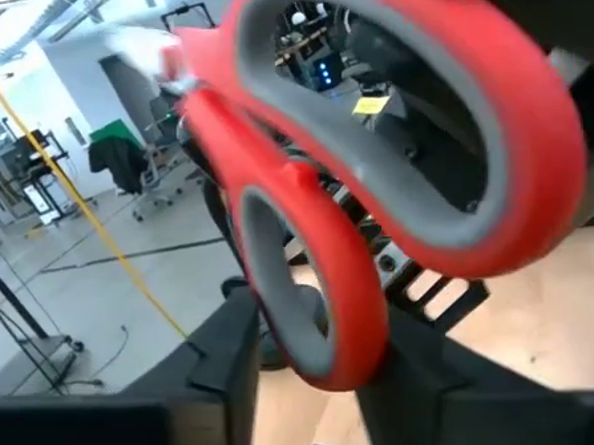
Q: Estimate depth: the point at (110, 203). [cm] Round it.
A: It's about 503 cm away.
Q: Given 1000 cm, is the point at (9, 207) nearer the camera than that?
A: Yes
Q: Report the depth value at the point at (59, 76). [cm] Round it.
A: The point at (59, 76) sits about 486 cm away.
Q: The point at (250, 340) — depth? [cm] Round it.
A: About 8 cm.
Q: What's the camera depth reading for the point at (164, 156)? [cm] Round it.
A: Maybe 505 cm.
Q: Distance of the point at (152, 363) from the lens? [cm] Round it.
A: Estimated at 213 cm.
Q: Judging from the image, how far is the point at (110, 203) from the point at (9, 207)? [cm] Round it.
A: It's about 110 cm.
